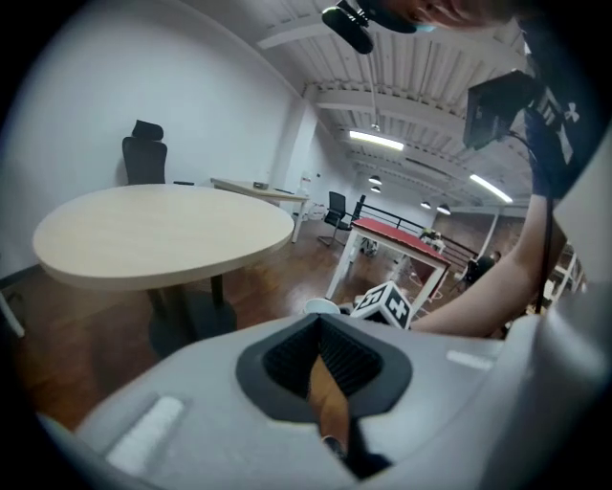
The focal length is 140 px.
> The surface at 252,223 is how far from the camera? I need it in m.
0.40m
> So how far is the surface at 350,172 from the surface at 377,202? I need it in m.
1.40m
> What is the depth value of the surface at 322,169? I need it in m.
3.61m
> Tell me which of the surface at 251,111 and the surface at 350,172 sits nearer to the lens.
The surface at 251,111
